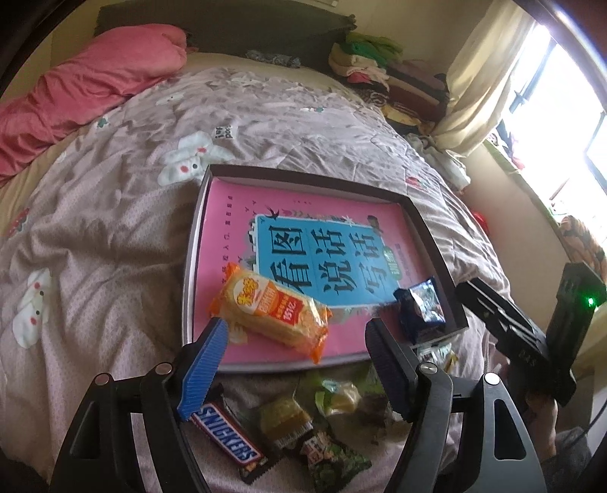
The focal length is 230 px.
Which object lies further away from the lens, the spot at pixel (400, 283) or the spot at pixel (112, 328)? Answer in JSON.
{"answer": "spot at pixel (400, 283)"}
Does the spot at pixel (392, 237) fall at a range of less than 100 millimetres from the camera? Answer in JSON.
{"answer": false}
what is distance of the spot at pixel (351, 82) to the camera
(Unit: mm) Answer in JSON.
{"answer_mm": 1241}
How do the spot at pixel (324, 457) and the spot at pixel (408, 401) compare, which is closer to the camera? Answer in JSON.
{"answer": "spot at pixel (408, 401)"}
